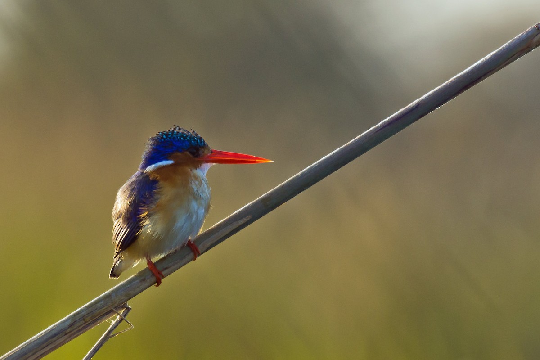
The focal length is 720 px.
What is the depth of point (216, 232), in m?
0.30
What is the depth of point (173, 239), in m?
0.34
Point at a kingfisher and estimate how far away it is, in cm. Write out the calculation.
Pixel: (165, 200)
Edge pixels: (115, 277), (203, 140)
Size in pixels = √((203 − 115)² + (277 − 140)²) = 163 px
True size ≈ 8.1 cm
Distance = focal length × true size ÷ size in pixels = 720 × 8.1 ÷ 163 = 35.8 cm
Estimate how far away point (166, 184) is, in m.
0.36
